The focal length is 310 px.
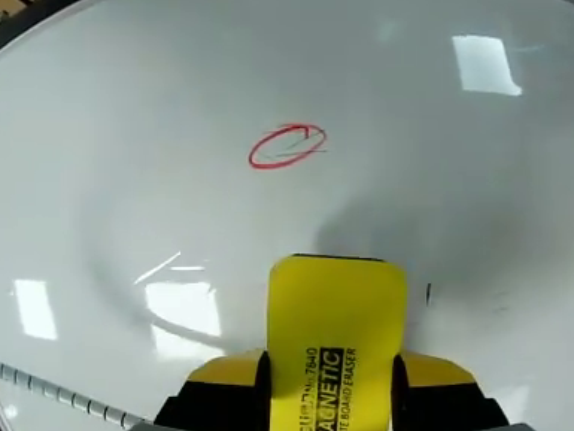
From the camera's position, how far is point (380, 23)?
158 millimetres

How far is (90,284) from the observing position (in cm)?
17.5

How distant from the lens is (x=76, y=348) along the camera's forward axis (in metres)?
0.177

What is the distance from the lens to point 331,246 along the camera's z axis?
15.9 centimetres

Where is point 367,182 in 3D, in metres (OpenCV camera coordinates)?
(0.041, -0.017, 0.158)

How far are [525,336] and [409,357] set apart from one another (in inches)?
4.99

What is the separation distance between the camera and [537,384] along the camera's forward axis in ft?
0.466

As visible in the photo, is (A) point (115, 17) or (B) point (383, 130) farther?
(A) point (115, 17)

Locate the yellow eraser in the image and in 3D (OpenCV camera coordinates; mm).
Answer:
[337, 303], at (16, 28, 96)

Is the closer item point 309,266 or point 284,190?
point 309,266

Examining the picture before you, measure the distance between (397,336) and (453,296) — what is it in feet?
0.267

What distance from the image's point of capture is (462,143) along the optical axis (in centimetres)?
15.2

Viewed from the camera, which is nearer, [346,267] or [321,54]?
[346,267]

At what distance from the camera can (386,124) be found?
0.157 meters

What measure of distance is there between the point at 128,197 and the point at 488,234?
0.689 ft

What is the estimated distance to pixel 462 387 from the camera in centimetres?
6.8

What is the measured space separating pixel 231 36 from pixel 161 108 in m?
0.060

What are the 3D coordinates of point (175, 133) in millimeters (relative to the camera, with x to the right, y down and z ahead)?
(-66, -47, 170)
